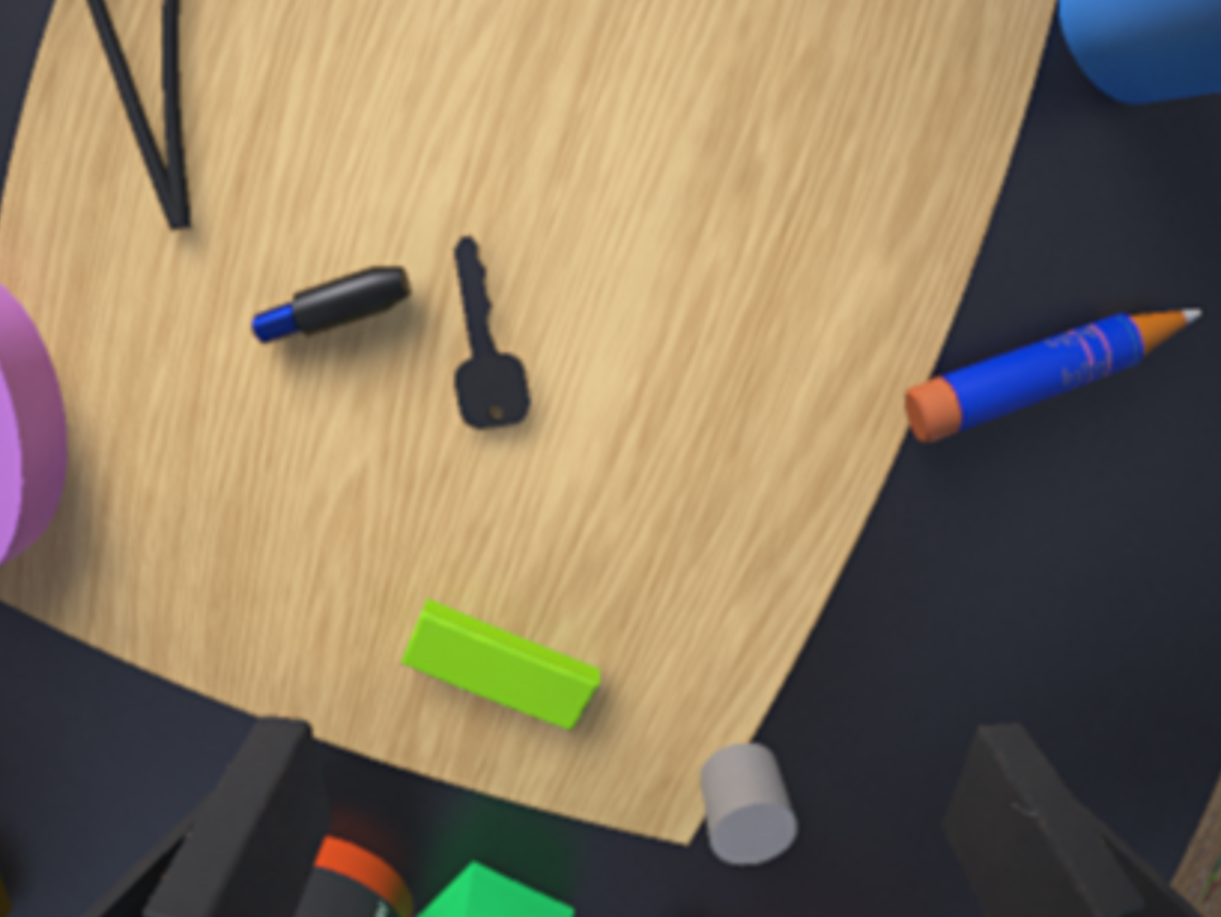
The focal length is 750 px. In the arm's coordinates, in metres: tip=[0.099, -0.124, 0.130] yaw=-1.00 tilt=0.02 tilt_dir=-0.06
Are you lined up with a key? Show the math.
Key: at (485, 365)
Spot straight below the gripper: (619, 513)
Offset right in the picture ≈ -0.036 m
Offset up in the picture ≈ 0.041 m
Picture right, in the arm's axes = (cos(yaw), sin(yaw)) = (cos(-1.00), sin(-1.00)) = (0.540, -0.841)
Picture up, in the arm's axes = (-sin(yaw), cos(yaw)) = (0.841, 0.540)
Move = offset right * picture right + offset up * picture up = -0.036 * (0.540, -0.841) + 0.041 * (0.841, 0.540) = (0.015, 0.052) m
Goal = tip + move = (0.099, -0.124) + (0.015, 0.052) = (0.114, -0.072) m
Length of the move = sqrt(0.015^2 + 0.052^2) = 0.054 m
Lined up (within 0.02 m)? 0.054 >= 0.02, so no
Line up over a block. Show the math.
Block: at (500, 664)
Spot straight below the gripper: (619, 513)
Offset right in the picture ≈ -0.033 m
Offset up in the picture ≈ -0.042 m
Picture right, in the arm's axes = (cos(yaw), sin(yaw)) = (cos(-1.00), sin(-1.00)) = (0.540, -0.841)
Picture up, in the arm's axes = (-sin(yaw), cos(yaw)) = (0.841, 0.540)
Move = offset right * picture right + offset up * picture up = -0.033 * (0.540, -0.841) + (-0.042) * (0.841, 0.540) = (-0.053, 0.005) m
Goal = tip + move = (0.099, -0.124) + (-0.053, 0.005) = (0.046, -0.119) m
Length of the move = sqrt((-0.053)^2 + 0.005^2) = 0.053 m
Already lined up (within 0.02 m)? 0.053 >= 0.02, so no
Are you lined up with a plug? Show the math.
Plug: at (335, 303)
Spot straight below the gripper: (619, 513)
Offset right in the picture ≈ -0.072 m
Offset up in the picture ≈ 0.058 m
Picture right, in the arm's axes = (cos(yaw), sin(yaw)) = (cos(-1.00), sin(-1.00)) = (0.540, -0.841)
Picture up, in the arm's axes = (-sin(yaw), cos(yaw)) = (0.841, 0.540)
Move = offset right * picture right + offset up * picture up = -0.072 * (0.540, -0.841) + 0.058 * (0.841, 0.540) = (0.010, 0.092) m
Goal = tip + move = (0.099, -0.124) + (0.010, 0.092) = (0.109, -0.032) m
Length of the move = sqrt(0.010^2 + 0.092^2) = 0.093 m
Lined up (within 0.02 m)? 0.093 >= 0.02, so no
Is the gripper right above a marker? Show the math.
Marker: at (1034, 371)
Spot straight below the gripper: (619, 513)
Offset right in the picture ≈ 0.110 m
Offset up in the picture ≈ 0.047 m
Picture right, in the arm's axes = (cos(yaw), sin(yaw)) = (cos(-1.00), sin(-1.00)) = (0.540, -0.841)
Picture up, in the arm's axes = (-sin(yaw), cos(yaw)) = (0.841, 0.540)
Move = offset right * picture right + offset up * picture up = 0.110 * (0.540, -0.841) + 0.047 * (0.841, 0.540) = (0.099, -0.067) m
Goal = tip + move = (0.099, -0.124) + (0.099, -0.067) = (0.198, -0.191) m
Length of the move = sqrt(0.099^2 + (-0.067)^2) = 0.120 m
Lined up (within 0.02 m)? 0.120 >= 0.02, so no
